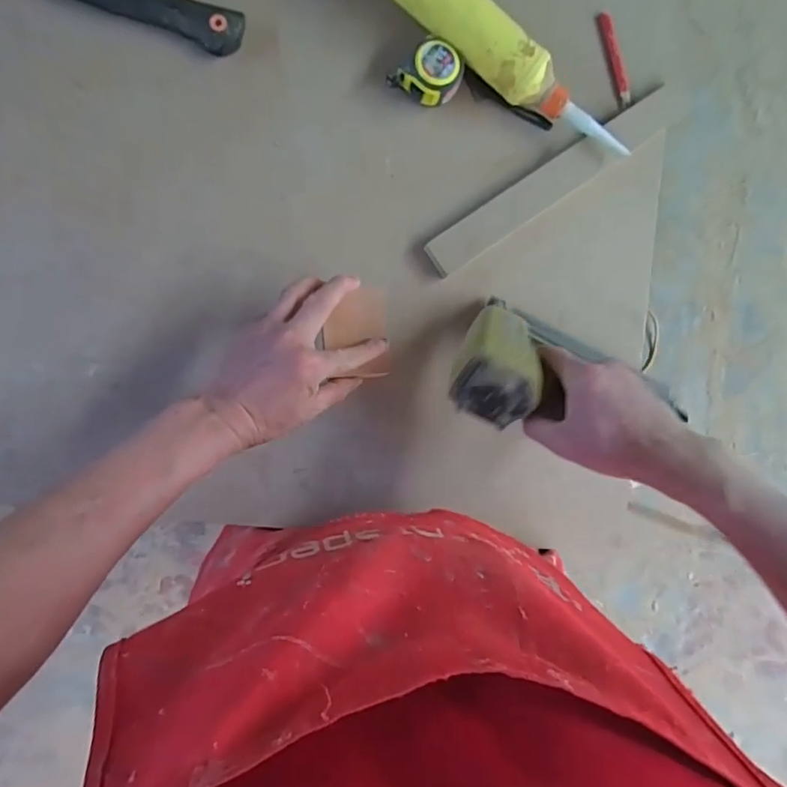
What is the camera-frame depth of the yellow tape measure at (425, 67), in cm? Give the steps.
Opposite edges: (453, 47), (409, 94)
Actual span across the line of sight ≈ 6.4 cm
Span in pixels = √((453 − 409)² + (94 − 47)²) = 64 px
Focal length ≈ 530 px
Distance = focal length × actual span / span in pixels = 530 × 6.4 / 64 = 53.0 cm
